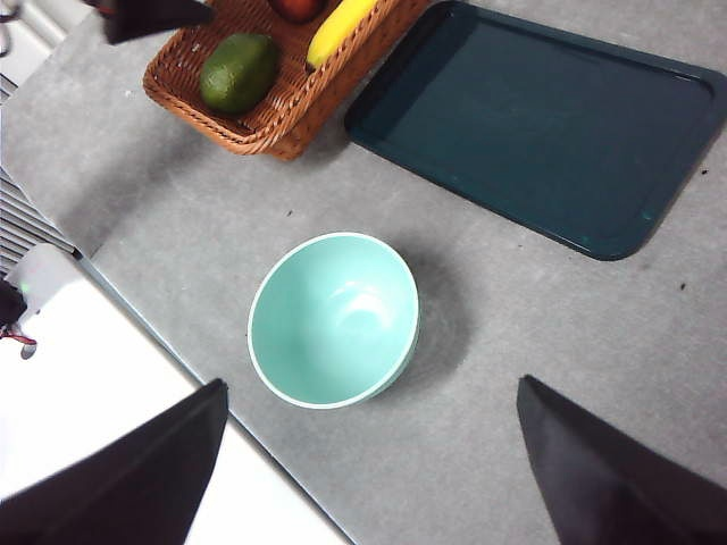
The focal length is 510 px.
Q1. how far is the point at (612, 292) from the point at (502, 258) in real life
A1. Estimated: 7.5 centimeters.

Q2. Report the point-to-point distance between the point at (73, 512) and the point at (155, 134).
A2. About 54.8 centimeters.

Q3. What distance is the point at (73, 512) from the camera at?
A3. 7.0 centimeters.

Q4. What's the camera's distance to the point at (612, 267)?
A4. The camera is 34.0 centimeters from the point at (612, 267).

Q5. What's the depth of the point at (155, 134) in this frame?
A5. Around 55.1 centimeters.

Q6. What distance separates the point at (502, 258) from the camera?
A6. Looks like 36.8 centimeters.

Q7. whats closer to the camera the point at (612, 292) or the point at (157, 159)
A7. Closer: the point at (612, 292)

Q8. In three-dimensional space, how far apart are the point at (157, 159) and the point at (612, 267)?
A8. approx 44.3 centimeters

